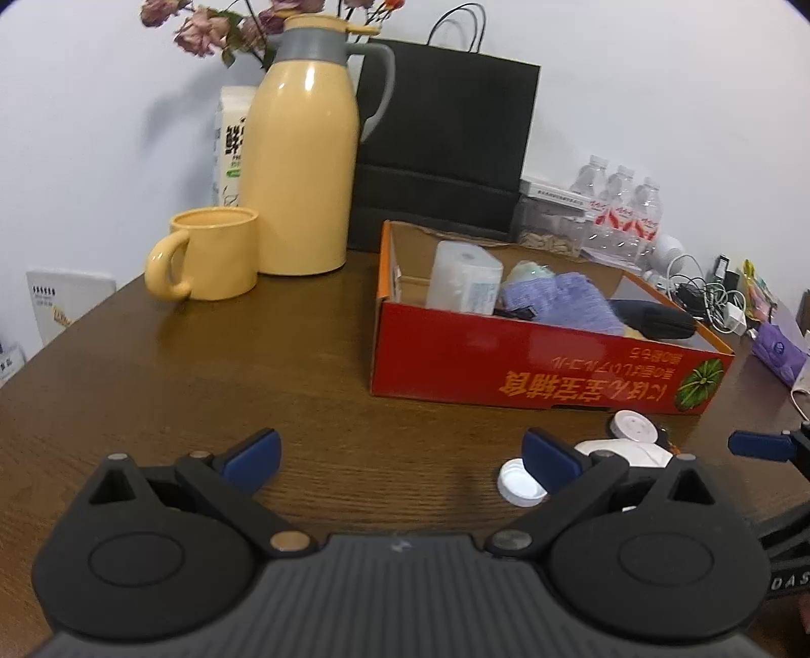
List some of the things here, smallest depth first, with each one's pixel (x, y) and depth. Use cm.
- white round cap: [515, 484]; 18.9 cm
- red cardboard box: [420, 353]; 23.6 cm
- white round cap: [631, 425]; 24.8 cm
- white plastic container: [465, 278]; 27.7 cm
- yellow mug: [209, 253]; 32.0 cm
- purple cloth: [567, 300]; 32.8 cm
- yellow thermos jug: [299, 146]; 35.4 cm
- white plastic container: [235, 101]; 39.8 cm
- clear plastic bottle: [591, 181]; 57.3 cm
- clear plastic bottle: [646, 206]; 57.7 cm
- clear plastic bottle: [613, 243]; 59.8 cm

